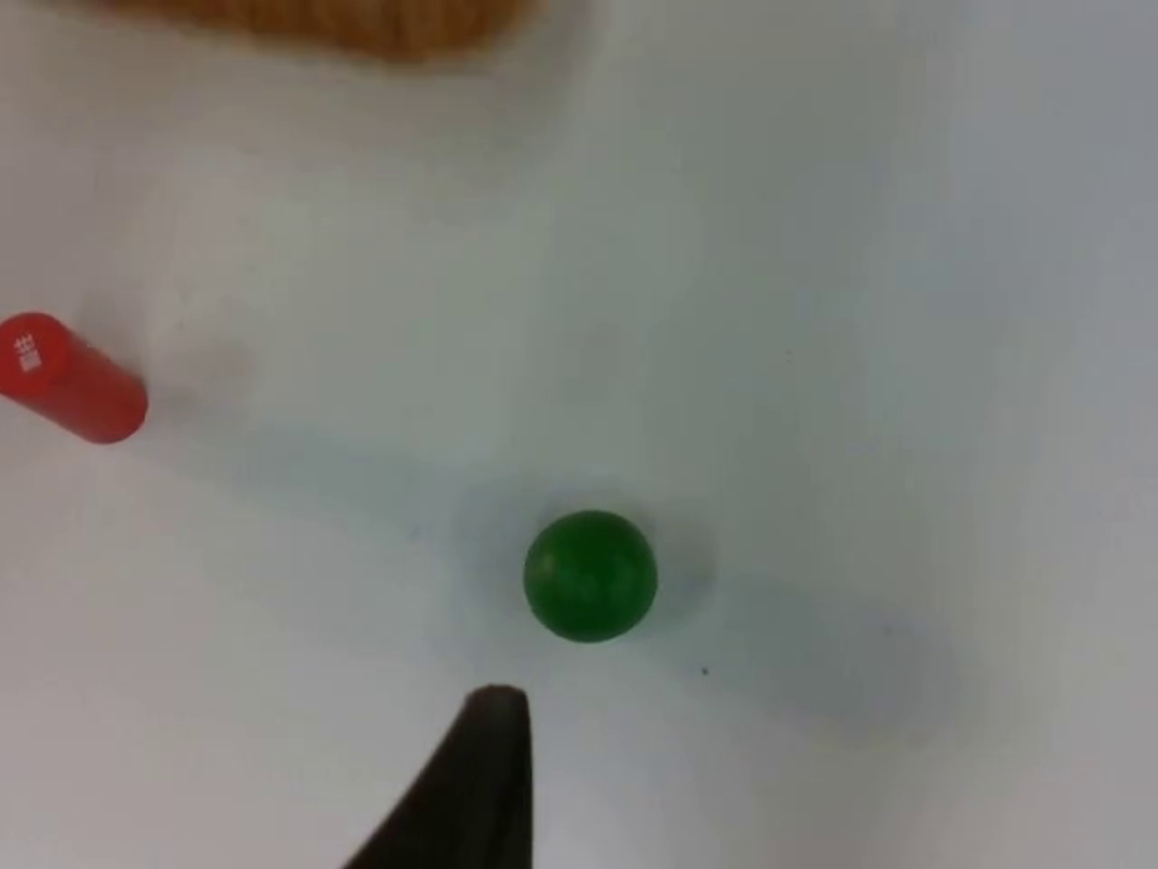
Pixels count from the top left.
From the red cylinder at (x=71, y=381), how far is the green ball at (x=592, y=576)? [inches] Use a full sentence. distance from the red cylinder at (x=71, y=381) to the green ball at (x=592, y=576) is roughly 7.0in
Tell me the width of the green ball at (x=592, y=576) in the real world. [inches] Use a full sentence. To fit around the green ball at (x=592, y=576), the fingers should spread 1.7in.
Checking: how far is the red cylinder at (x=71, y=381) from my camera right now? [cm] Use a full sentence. The estimated depth of the red cylinder at (x=71, y=381) from the camera is 35.8cm.
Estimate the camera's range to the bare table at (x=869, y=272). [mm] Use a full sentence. In this image, the depth of the bare table at (x=869, y=272) is roughly 414mm.
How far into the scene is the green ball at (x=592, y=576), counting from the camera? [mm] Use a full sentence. The camera is separated from the green ball at (x=592, y=576) by 349mm.
